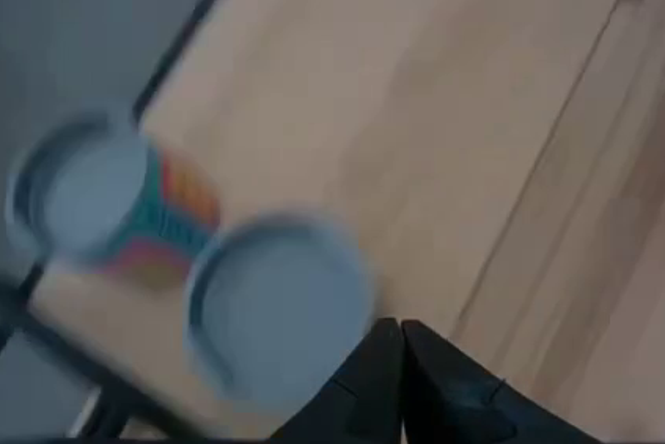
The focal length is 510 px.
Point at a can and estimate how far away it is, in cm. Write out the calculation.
Pixel: (112, 205)
Edges: (94, 270), (134, 128)
Size in the image = sqrt((134 - 94)**2 + (270 - 128)**2) = 148 px
Real size ~ 5.8 cm
Depth = focal length * real size / size in the image = 510 * 5.8 / 148 = 20.0 cm
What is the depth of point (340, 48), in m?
0.251
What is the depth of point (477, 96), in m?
0.228
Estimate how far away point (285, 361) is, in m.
0.162
